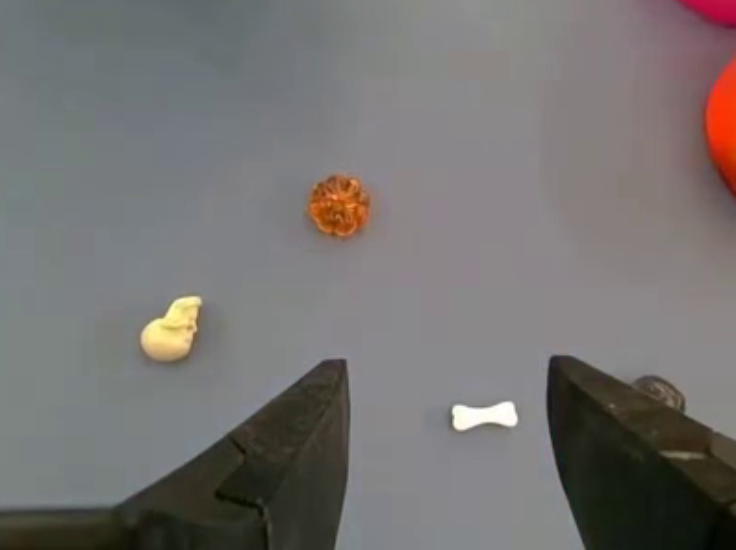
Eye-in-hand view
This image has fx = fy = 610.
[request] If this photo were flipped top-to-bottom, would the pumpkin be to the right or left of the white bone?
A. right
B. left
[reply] B
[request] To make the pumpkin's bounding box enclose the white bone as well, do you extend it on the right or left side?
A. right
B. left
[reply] A
